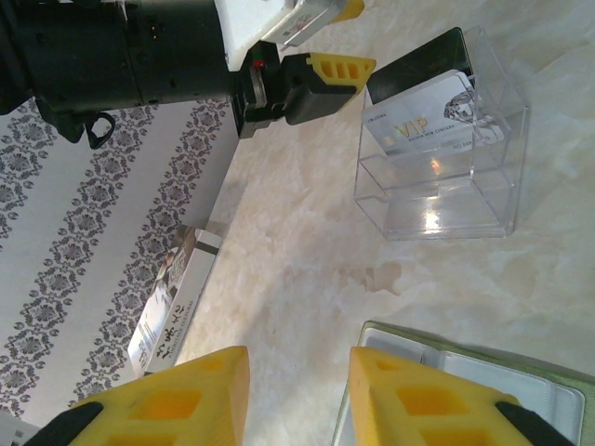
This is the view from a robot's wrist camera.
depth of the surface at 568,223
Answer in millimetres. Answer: The depth is 200 millimetres.
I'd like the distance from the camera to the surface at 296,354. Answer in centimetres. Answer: Looks like 35.3 centimetres.
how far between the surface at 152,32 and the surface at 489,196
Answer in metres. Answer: About 0.228 metres apart.
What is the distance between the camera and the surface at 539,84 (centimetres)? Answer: Maybe 24.7 centimetres.
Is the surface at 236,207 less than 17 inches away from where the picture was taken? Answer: Nope
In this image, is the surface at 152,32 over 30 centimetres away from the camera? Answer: Nope
